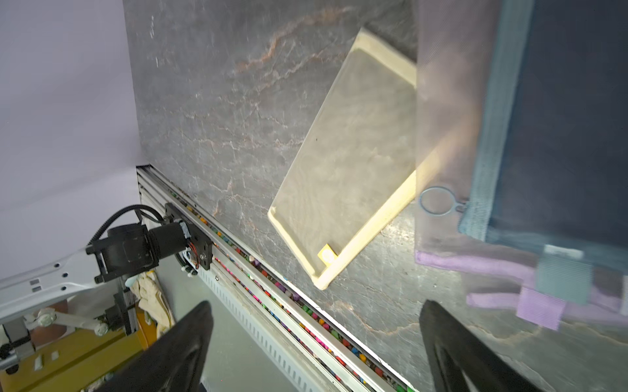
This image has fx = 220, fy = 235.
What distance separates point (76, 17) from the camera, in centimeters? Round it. approx. 45 cm
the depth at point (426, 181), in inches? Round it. approx. 7 in
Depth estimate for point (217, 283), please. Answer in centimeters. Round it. approx. 45 cm
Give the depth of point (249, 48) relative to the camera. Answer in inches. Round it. approx. 10 in
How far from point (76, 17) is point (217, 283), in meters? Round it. approx. 0.58 m
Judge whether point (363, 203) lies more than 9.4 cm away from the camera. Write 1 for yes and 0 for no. 1
